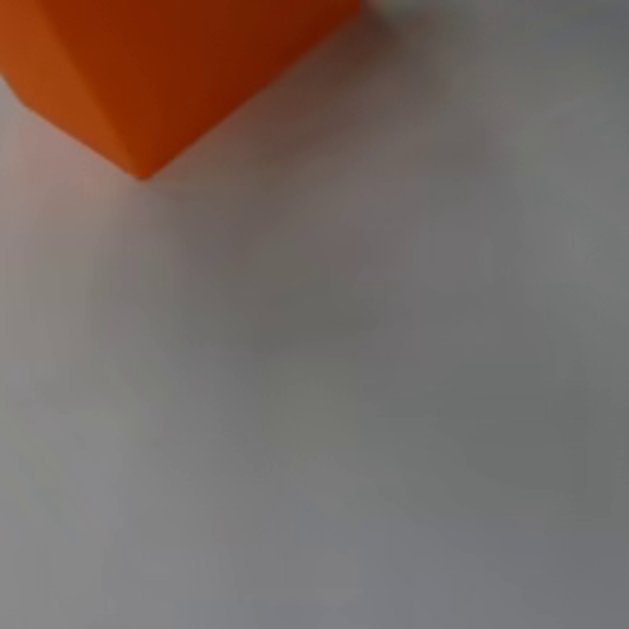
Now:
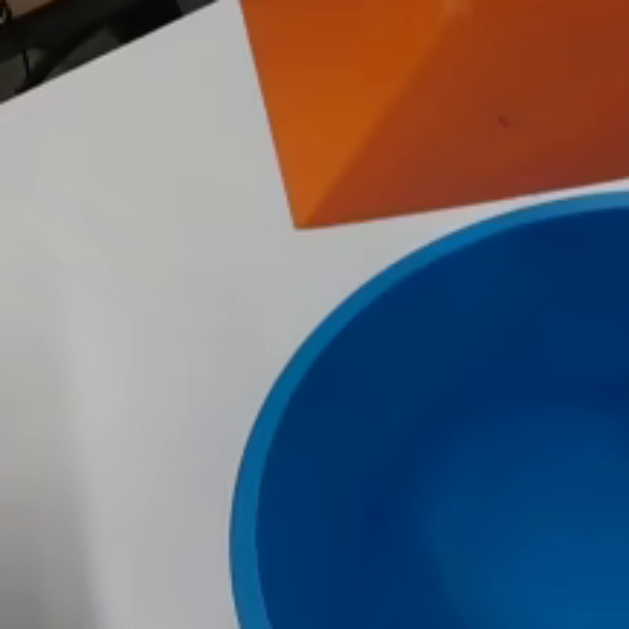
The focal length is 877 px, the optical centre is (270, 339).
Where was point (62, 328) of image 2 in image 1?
out of view
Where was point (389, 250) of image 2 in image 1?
out of view
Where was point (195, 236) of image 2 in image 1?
out of view
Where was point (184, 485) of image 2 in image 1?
out of view
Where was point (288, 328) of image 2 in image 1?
out of view
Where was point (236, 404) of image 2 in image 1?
out of view
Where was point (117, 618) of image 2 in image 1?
out of view
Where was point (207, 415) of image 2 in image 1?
out of view
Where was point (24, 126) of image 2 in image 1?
out of view
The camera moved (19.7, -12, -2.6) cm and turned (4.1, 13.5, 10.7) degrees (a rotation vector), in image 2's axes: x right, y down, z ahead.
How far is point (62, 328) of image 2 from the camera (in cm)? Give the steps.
Same point in image 1: out of view, so can't triangulate
Depth by eye ≈ 42.5 cm
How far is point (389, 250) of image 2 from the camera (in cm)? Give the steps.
Same point in image 1: out of view, so can't triangulate
Depth by eye ≈ 38.7 cm
